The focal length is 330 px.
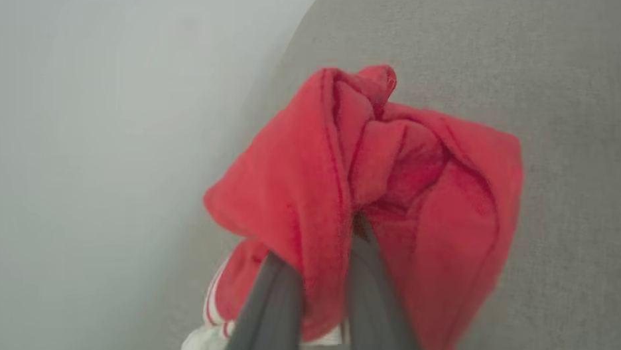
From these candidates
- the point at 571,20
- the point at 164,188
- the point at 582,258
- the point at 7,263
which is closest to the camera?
the point at 582,258

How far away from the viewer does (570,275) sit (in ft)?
0.651

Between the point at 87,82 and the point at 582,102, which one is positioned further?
the point at 87,82

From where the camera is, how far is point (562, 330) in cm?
18.5

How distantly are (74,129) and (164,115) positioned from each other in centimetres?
10.3

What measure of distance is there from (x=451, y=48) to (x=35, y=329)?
0.562 m

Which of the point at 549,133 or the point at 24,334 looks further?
the point at 24,334

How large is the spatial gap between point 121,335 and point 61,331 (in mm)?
76

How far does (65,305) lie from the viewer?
0.394m

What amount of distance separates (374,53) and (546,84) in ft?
0.581

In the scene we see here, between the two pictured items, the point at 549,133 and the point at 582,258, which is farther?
the point at 549,133

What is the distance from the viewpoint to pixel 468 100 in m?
0.306

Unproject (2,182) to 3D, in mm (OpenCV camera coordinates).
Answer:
(-302, 7, 328)

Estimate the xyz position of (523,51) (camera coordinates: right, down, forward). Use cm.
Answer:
(21.8, -12.7, 31.3)

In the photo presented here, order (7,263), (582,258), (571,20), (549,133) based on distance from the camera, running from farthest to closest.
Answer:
(7,263), (571,20), (549,133), (582,258)

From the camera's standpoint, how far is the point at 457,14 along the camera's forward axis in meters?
0.376

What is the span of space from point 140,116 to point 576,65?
0.483 meters

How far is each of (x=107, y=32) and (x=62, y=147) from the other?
13.8 cm

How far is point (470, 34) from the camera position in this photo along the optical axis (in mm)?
352

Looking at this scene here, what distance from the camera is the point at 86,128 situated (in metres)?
0.375

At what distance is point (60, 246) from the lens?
0.378 metres

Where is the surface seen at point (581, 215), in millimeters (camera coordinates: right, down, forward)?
(193, 29, 214)

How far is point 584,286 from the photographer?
0.192 meters
